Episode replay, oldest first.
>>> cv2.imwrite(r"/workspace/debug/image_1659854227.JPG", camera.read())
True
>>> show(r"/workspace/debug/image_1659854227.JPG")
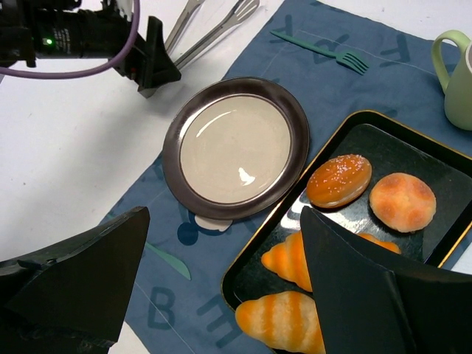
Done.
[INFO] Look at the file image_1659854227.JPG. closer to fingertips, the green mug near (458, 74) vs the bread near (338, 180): bread
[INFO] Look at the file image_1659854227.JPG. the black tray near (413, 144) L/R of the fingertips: right
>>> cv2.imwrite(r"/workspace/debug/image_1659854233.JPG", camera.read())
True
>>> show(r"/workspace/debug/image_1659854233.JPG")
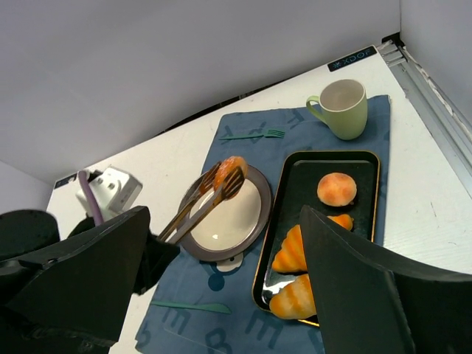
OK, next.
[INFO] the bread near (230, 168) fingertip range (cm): 32.9
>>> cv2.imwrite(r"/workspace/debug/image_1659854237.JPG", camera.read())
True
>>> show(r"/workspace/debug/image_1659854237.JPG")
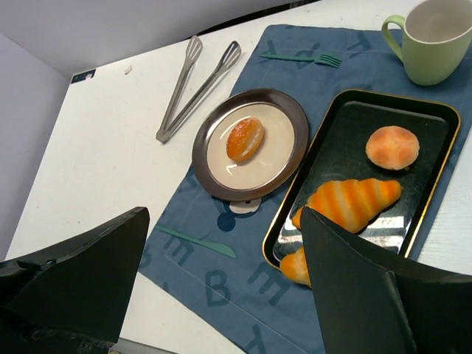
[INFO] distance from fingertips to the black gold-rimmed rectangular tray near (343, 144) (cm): 37.3
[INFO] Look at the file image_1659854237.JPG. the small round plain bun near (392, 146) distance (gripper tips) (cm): 33.8
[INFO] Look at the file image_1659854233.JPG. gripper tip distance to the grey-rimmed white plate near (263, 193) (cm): 44.1
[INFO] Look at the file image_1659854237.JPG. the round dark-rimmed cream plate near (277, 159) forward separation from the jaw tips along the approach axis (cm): 26.4
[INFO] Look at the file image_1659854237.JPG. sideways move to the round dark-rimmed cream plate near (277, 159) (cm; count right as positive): 7.4
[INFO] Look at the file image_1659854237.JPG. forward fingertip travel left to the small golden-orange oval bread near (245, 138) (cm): 29.1
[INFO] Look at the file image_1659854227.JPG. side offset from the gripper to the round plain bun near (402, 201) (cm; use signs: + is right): 18.9
